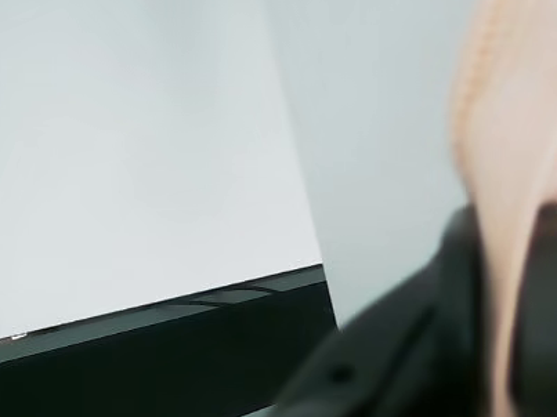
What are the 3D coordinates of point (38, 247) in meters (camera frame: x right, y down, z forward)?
(-0.136, 0.027, 0.520)

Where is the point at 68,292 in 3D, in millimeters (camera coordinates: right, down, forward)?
(-123, 54, 528)

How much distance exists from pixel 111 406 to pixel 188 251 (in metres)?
0.545

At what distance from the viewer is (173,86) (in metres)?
0.542

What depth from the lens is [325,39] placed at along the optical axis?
1.208ft

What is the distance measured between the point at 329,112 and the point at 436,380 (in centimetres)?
29.5

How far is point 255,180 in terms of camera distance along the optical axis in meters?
0.568

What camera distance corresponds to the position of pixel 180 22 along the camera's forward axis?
0.540 m

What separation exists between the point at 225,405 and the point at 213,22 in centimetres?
63.4

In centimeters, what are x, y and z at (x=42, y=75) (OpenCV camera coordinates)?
(-12.8, -7.5, 51.6)

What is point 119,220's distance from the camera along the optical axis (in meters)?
0.536

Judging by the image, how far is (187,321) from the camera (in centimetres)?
115.8

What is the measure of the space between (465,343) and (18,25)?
0.465m

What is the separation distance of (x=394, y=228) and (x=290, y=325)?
0.847 metres

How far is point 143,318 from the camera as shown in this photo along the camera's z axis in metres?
1.153

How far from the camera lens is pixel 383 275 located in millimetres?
357

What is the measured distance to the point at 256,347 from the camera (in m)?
1.135
